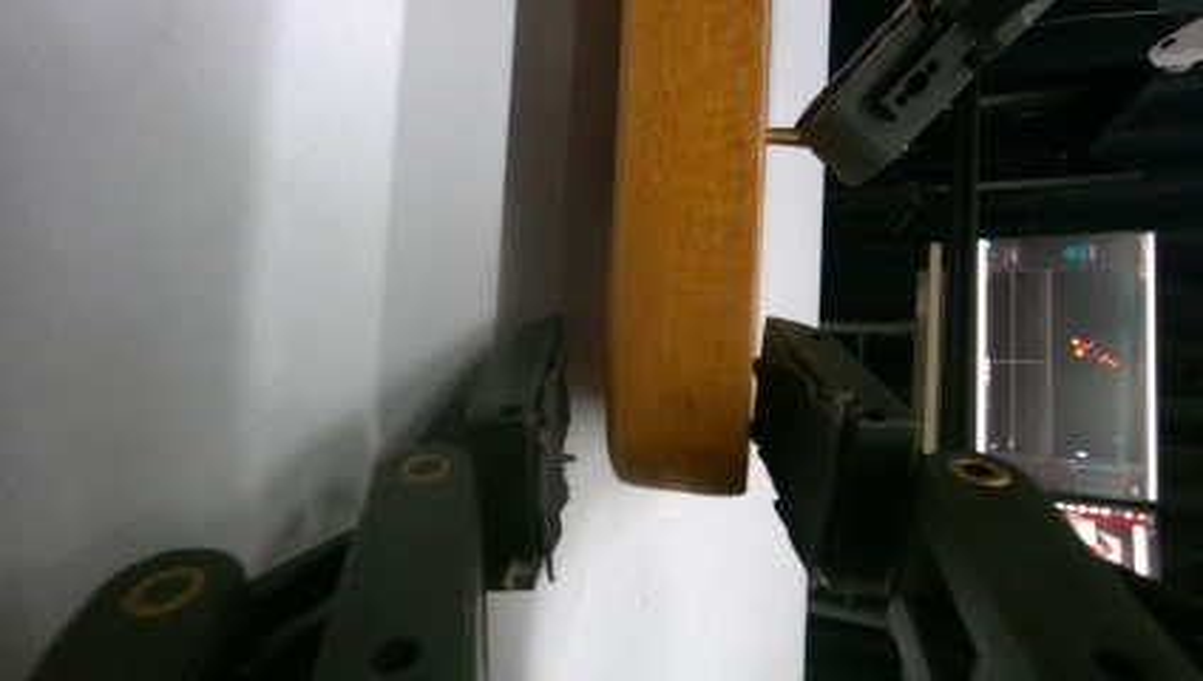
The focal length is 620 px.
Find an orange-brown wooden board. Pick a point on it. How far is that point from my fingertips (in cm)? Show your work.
Where the fingertips would meet: at (649, 375), depth ≈ 11.2 cm
Orange-brown wooden board: at (696, 43), depth ≈ 7.4 cm
Forward = object depth − fingertip depth = 7.4 − 11.2 = -3.8 cm
Right of the fingertips ≈ 0.3 cm
Down from the fingertips ≈ -4.2 cm
Straight-line distance = √(forward² + right² + down²) = √((-3.8)² + 0.3² + (-4.2)²) = 5.7 cm
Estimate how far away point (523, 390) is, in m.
0.074
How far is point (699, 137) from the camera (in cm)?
7.5
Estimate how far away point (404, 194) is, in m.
0.085
